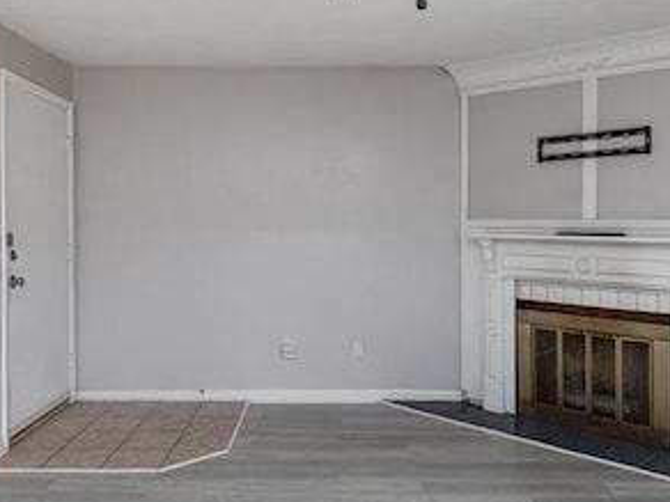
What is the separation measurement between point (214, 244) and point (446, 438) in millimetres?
2068

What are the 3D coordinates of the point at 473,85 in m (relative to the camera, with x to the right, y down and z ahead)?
(0.96, -1.14, 4.58)

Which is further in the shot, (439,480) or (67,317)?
(67,317)

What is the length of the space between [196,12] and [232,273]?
2.00 meters

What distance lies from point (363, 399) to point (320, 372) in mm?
364

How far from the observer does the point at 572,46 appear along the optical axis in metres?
4.01

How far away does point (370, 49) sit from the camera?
164 inches

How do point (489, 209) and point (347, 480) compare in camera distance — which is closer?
point (347, 480)

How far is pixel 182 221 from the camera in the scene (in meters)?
4.83

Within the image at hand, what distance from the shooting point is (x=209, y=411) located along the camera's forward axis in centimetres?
460

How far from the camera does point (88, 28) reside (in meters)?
3.72

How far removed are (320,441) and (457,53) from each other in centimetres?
255

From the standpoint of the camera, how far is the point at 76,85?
4.76m

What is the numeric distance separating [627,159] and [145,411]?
3463 mm

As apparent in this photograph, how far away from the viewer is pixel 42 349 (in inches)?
171

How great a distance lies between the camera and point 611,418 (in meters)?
4.10

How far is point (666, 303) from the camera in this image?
3.90 m

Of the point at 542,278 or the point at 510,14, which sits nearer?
the point at 510,14

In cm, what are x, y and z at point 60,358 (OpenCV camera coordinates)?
(-185, 72, 462)

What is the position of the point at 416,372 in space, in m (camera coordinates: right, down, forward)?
(0.58, 0.86, 4.84)

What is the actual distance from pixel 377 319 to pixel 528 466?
157 centimetres
